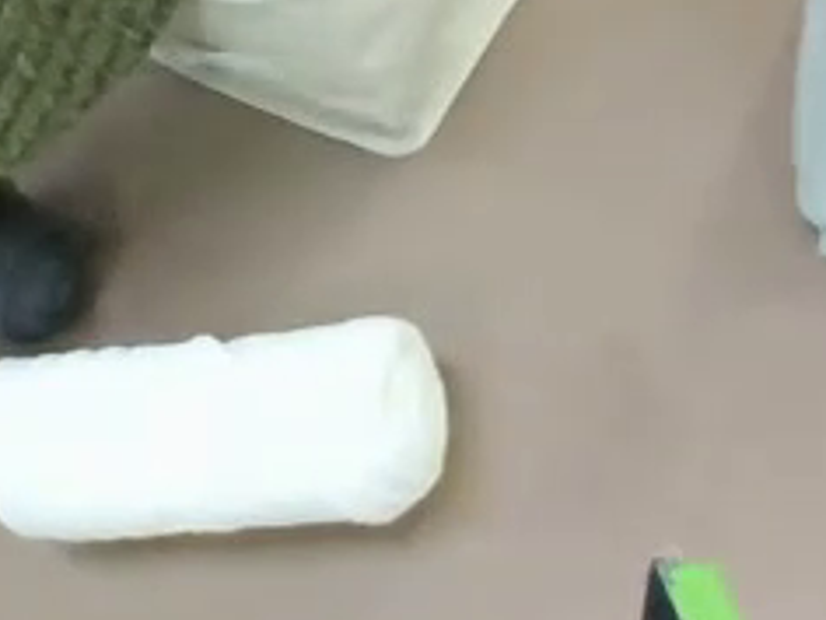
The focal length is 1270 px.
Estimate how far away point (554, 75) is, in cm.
60.6
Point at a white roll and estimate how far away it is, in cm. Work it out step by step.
Pixel: (204, 429)
Endpoints: (198, 336), (221, 535)
Span in the image = sqrt((221 - 198)**2 + (535 - 336)**2) = 200 px
Real span ~ 8.6 cm
Depth = focal length * real span / span in the image = 1270 * 8.6 / 200 = 54.6 cm
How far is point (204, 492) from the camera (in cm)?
52.7
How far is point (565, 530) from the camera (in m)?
0.51
